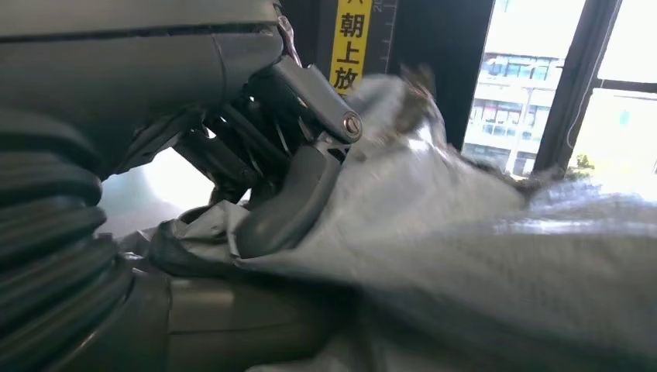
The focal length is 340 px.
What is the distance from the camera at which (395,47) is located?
189mm
